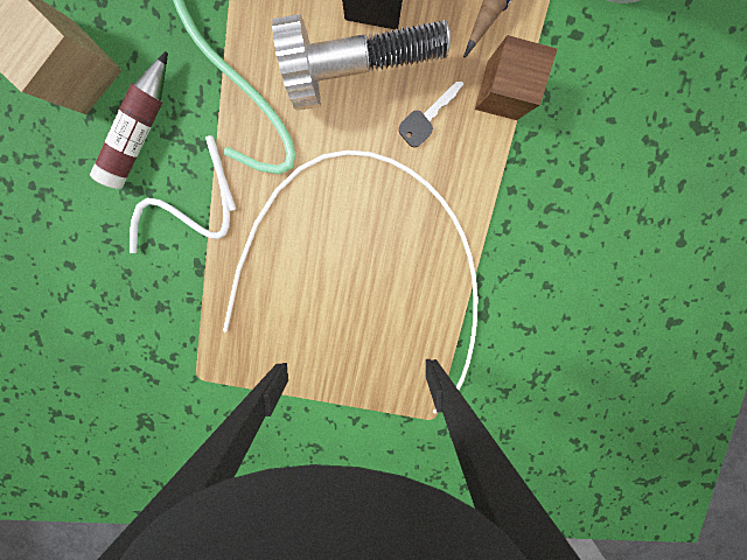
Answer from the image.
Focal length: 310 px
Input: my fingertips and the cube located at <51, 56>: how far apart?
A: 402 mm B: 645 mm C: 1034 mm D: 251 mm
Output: D
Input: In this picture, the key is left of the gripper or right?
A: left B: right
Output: B
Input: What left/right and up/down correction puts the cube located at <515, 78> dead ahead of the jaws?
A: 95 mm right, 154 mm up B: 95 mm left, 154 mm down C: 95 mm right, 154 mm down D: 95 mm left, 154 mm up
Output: A
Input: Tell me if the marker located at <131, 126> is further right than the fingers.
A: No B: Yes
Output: A
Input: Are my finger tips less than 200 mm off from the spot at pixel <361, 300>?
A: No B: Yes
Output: B
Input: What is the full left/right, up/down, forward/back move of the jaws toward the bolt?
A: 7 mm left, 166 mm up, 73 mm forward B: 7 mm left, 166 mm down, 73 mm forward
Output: A
